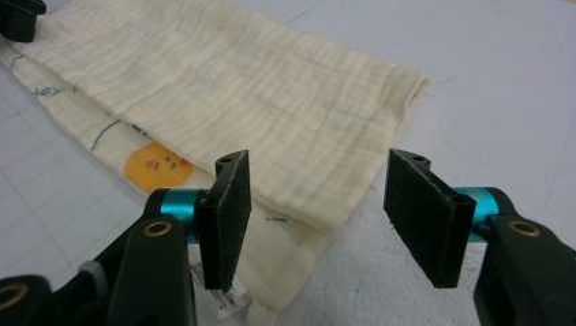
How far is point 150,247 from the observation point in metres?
0.062

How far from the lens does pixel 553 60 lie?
0.213m

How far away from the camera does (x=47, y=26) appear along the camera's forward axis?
0.801 feet

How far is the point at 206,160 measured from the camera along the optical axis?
0.525 feet

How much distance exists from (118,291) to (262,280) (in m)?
0.082

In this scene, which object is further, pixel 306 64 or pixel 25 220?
pixel 306 64

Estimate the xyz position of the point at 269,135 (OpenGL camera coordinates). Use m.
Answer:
(-0.011, 0.016, -0.172)

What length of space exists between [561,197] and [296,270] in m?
0.138

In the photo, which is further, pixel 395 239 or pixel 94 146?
pixel 94 146

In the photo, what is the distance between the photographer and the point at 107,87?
0.195 meters

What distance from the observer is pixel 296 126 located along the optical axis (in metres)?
0.177

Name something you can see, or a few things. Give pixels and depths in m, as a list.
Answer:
- cloth (224,86): 0.198 m

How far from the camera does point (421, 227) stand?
8.0 cm

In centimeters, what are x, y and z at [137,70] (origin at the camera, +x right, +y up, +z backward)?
(-10.6, 6.6, -20.8)

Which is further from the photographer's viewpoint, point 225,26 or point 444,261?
point 225,26

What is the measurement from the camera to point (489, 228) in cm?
7.0

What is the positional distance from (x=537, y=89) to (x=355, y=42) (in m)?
0.125

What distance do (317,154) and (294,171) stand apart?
0.017 meters
